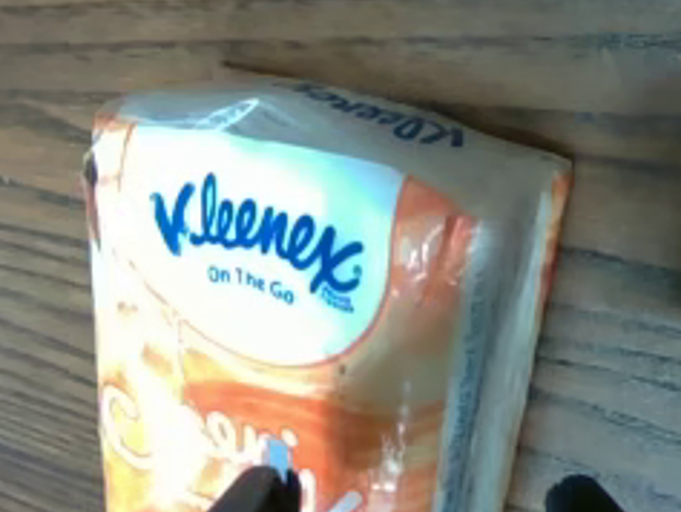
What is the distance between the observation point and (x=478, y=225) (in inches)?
3.66

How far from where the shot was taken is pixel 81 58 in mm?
145

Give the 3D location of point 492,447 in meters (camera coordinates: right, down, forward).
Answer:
(0.019, 0.024, 0.117)

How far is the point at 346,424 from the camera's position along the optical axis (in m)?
0.10

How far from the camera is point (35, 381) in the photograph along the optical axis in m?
0.18

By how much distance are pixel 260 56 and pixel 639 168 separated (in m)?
0.05

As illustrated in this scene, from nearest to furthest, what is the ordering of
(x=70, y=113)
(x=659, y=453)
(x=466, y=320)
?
(x=466, y=320), (x=659, y=453), (x=70, y=113)

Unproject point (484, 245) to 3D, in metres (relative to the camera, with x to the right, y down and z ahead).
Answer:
(0.015, -0.001, 0.094)

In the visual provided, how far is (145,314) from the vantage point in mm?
115

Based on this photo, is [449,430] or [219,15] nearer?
[449,430]

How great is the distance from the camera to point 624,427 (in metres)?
0.12

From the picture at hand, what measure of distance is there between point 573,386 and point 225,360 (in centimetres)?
4.5

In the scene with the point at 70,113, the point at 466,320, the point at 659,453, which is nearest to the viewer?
the point at 466,320

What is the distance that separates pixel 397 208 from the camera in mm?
93

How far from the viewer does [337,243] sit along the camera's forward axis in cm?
9.6

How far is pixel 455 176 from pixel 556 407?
42 mm

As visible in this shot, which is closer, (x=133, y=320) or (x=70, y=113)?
(x=133, y=320)

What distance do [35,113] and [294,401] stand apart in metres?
0.08

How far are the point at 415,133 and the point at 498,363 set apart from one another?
0.093 ft

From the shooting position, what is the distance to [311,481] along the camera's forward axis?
0.356 ft

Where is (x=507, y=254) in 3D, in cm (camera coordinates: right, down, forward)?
(1.8, 0.0, 10.0)

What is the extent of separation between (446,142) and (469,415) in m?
0.03

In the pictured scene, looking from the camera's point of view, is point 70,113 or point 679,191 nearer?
point 679,191
